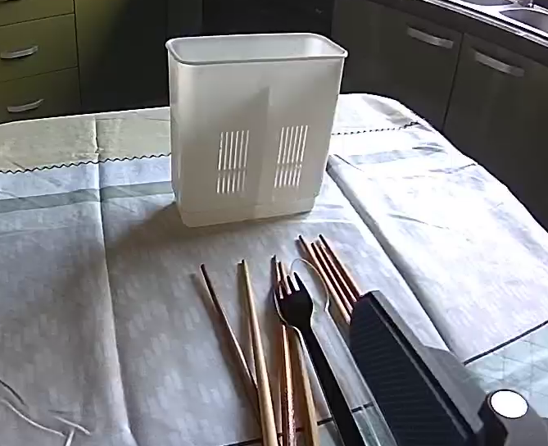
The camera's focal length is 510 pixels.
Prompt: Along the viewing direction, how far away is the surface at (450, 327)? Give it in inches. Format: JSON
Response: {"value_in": 15.1}

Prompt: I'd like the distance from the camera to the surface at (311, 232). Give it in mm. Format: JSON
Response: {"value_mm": 463}

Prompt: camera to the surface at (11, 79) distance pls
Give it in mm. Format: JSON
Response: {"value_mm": 1617}

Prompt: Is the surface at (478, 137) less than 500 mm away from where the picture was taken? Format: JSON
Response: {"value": false}

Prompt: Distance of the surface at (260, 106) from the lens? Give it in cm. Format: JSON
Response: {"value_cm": 39.4}

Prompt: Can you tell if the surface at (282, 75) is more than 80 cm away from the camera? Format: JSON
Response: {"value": false}

